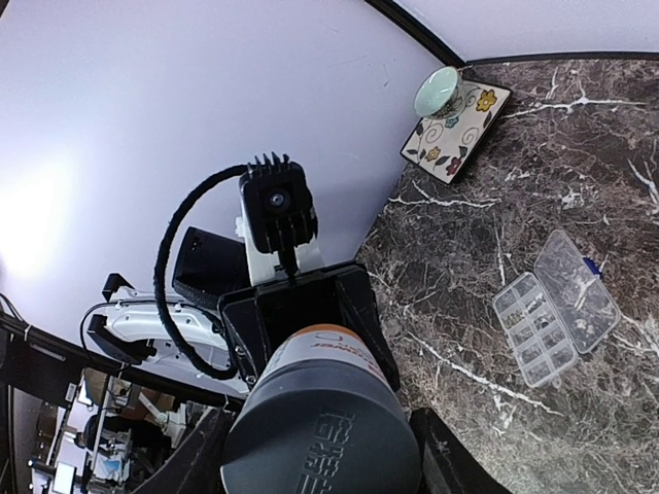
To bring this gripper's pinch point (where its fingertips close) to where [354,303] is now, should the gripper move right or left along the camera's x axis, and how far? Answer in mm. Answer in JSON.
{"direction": "right", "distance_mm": 19}

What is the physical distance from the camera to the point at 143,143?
604 millimetres

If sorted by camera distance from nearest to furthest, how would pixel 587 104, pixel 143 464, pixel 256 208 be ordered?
1. pixel 256 208
2. pixel 587 104
3. pixel 143 464

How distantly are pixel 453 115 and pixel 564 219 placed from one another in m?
0.32

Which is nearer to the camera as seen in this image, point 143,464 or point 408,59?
point 408,59

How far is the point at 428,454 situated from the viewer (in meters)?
0.07

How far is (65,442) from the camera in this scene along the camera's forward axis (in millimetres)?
2545

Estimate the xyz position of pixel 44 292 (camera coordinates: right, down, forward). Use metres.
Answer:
(-0.616, 0.101, 0.621)

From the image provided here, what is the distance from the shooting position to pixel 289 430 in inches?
2.93

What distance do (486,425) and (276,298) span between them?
318 millimetres

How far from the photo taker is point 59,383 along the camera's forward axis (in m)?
0.73

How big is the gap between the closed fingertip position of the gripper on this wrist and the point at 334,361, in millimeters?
20

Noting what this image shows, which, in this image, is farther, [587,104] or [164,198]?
[164,198]

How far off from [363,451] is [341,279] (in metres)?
0.14

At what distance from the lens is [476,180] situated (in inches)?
20.68

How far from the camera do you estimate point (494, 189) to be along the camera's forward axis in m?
0.48

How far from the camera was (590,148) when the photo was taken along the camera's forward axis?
13.85 inches

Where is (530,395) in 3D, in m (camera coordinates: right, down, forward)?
(0.233, 0.163, 0.319)

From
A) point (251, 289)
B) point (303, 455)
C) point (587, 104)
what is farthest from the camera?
point (587, 104)

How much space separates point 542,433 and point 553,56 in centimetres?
56.9

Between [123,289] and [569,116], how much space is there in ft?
2.18

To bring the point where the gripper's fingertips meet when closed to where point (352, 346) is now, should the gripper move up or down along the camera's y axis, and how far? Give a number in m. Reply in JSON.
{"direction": "up", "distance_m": 0.018}

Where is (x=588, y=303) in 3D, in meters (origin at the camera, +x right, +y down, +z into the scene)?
(0.290, 0.060, 0.302)

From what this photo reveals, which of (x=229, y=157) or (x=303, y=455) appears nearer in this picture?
(x=303, y=455)

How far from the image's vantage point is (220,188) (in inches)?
26.87

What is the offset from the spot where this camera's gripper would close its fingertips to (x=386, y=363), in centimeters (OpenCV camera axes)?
(3.5, 0.9, 8.4)

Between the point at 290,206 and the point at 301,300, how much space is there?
2.25 inches
